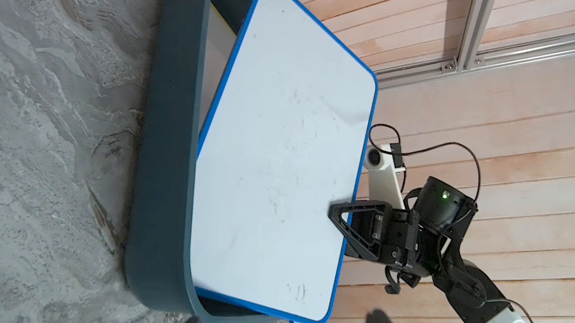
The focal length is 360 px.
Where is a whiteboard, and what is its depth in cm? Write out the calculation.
Position in the image: (283, 134)
Edges: (247, 307), (309, 13)
Span in pixels = √((309 - 247)² + (307 - 13)²) = 300 px
Actual span ≈ 28.7 cm
Depth = focal length × actual span / span in pixels = 360 × 28.7 / 300 = 34.4 cm
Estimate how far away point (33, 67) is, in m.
0.229
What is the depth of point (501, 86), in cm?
78.8
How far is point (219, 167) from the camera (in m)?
0.307
